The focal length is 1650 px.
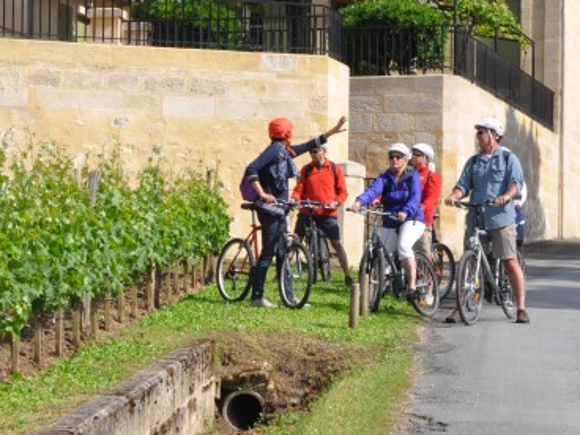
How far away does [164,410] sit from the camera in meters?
10.8

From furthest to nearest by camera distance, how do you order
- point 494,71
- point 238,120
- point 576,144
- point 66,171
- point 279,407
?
point 576,144
point 494,71
point 238,120
point 66,171
point 279,407

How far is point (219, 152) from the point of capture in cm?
2333

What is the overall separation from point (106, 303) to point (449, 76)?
12825 millimetres

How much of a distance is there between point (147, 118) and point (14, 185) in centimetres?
1005

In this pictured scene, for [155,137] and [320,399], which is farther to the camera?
[155,137]

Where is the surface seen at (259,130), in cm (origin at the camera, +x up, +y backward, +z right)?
(123, -2326, -43)

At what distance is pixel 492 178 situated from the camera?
15684 mm

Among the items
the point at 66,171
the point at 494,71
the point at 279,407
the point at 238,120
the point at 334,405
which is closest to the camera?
the point at 334,405

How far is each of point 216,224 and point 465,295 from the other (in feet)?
13.3

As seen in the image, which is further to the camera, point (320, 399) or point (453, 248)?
point (453, 248)

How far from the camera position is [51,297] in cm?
1190

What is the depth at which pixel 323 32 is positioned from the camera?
24.0 m

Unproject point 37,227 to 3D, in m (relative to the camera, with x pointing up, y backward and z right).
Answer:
(-0.08, -12.20, -1.85)

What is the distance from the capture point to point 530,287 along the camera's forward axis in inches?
802

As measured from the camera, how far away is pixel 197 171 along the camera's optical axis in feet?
75.9

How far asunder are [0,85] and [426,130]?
6736 mm

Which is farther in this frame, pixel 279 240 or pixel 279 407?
pixel 279 240

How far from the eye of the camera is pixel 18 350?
1151 cm

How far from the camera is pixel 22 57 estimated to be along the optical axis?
2345 centimetres

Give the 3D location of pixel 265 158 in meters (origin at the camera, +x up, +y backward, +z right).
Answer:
(0.58, -16.32, -0.24)

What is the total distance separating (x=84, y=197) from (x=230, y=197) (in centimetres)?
942

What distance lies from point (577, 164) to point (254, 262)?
19609mm
